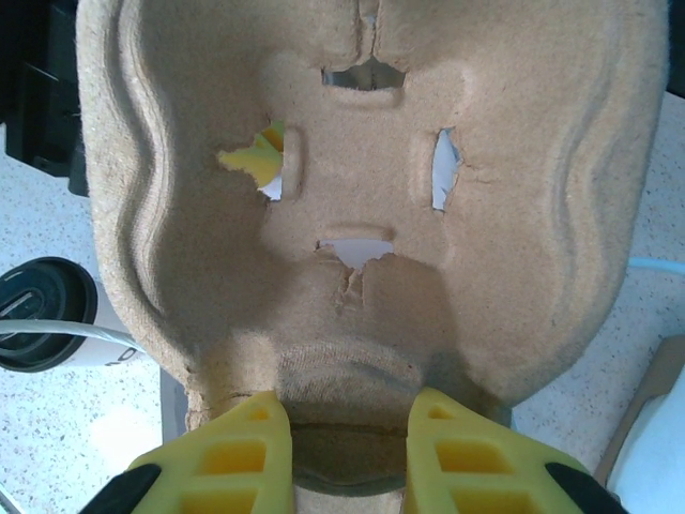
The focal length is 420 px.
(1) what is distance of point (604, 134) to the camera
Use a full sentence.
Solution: Looking through the camera, point (604, 134) is about 7.8 cm away.
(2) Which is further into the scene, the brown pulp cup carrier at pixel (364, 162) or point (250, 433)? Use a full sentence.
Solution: Of the brown pulp cup carrier at pixel (364, 162) and point (250, 433), the camera is farther from the brown pulp cup carrier at pixel (364, 162).
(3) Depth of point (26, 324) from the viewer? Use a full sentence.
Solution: In this image, the depth of point (26, 324) is roughly 29.6 cm.
